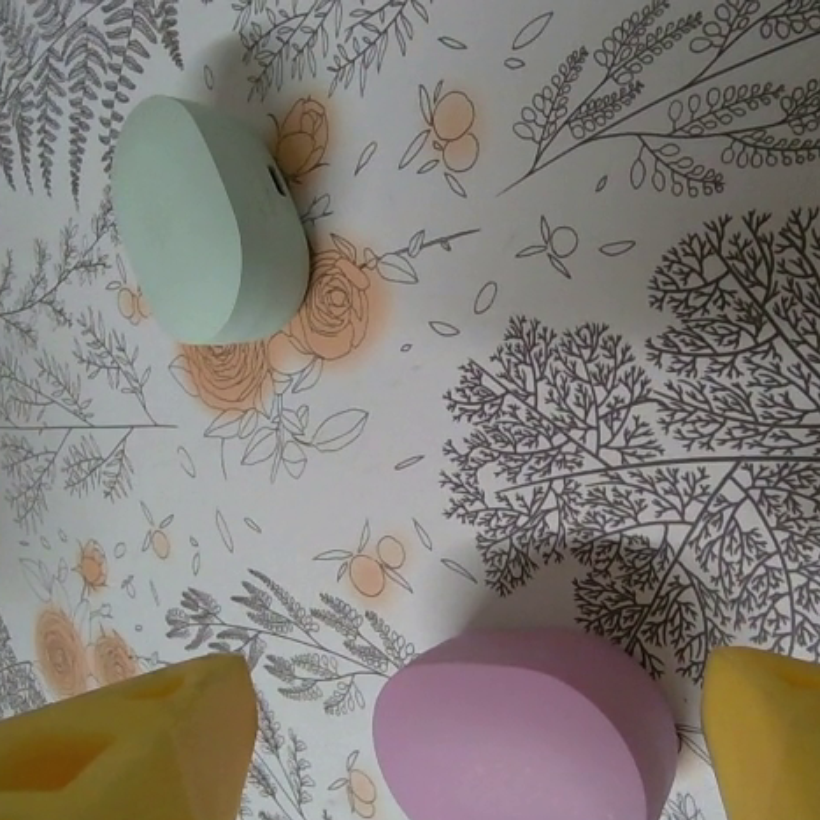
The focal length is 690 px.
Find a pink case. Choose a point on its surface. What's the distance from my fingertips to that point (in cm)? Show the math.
Where the fingertips would meet: at (479, 682), depth: about 9.3 cm
Pink case: at (527, 740), depth: about 11.7 cm
Ahead = object depth - fingertip depth = 11.7 - 9.3 = 2.4 cm
Right of the fingertips: about 0.9 cm
Down from the fingertips: about 1.9 cm
Straight-line distance = sqrt(ahead^2 + right^2 + down^2) = sqrt(2.4^2 + 0.9^2 + 1.9^2) = 3.2 cm
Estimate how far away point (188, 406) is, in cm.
20.2
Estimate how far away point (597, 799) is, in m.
0.112
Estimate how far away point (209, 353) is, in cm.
19.4
